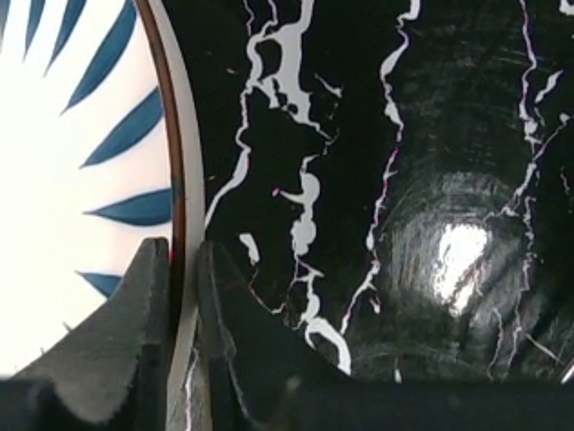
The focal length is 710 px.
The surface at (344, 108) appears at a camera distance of 9.8 inches.
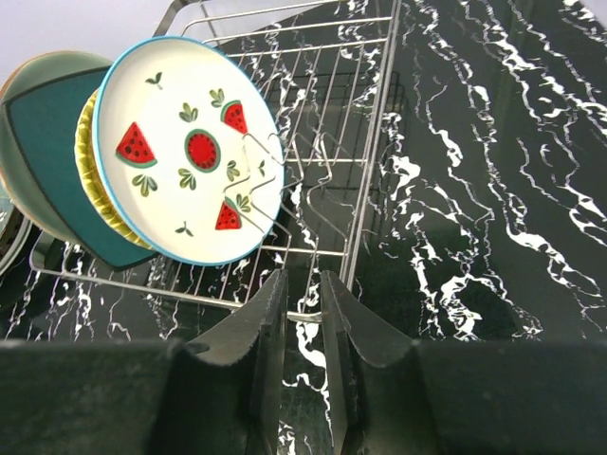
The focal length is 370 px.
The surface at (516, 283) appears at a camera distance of 12.7 inches.
